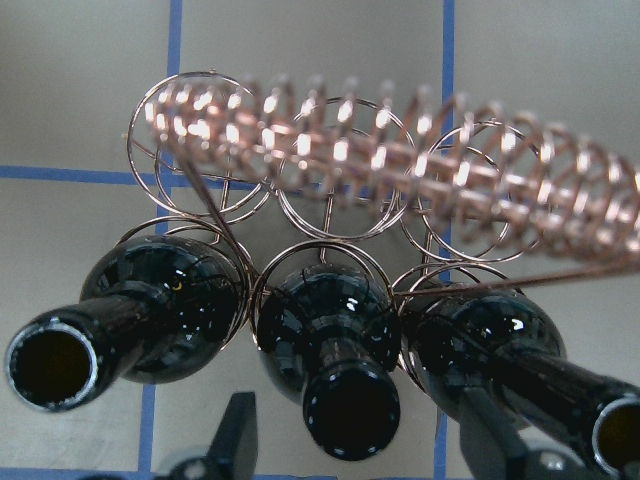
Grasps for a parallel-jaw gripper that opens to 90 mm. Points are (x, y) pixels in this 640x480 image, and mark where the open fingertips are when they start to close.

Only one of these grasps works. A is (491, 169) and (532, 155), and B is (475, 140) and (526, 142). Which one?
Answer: B

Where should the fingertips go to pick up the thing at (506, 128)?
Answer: [[474, 134], [527, 133]]

